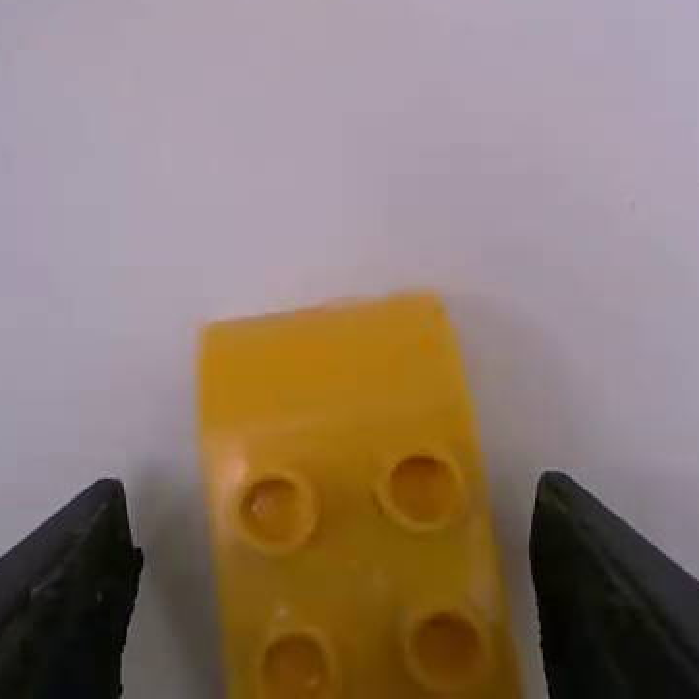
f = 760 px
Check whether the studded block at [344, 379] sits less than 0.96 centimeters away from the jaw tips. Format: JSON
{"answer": false}
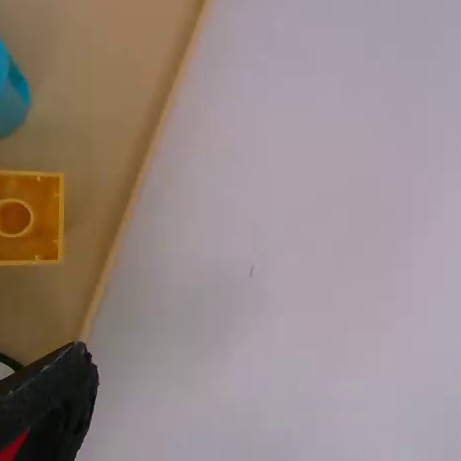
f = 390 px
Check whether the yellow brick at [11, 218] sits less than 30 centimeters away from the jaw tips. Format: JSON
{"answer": true}
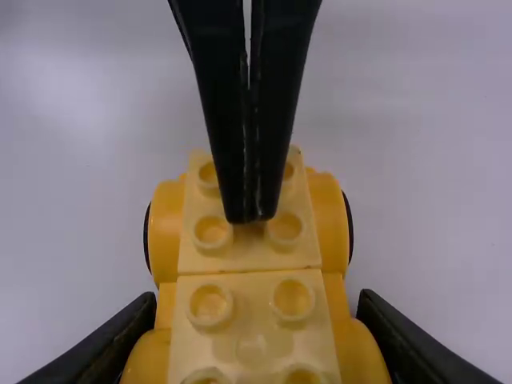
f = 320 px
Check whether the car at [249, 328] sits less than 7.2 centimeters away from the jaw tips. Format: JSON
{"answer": true}
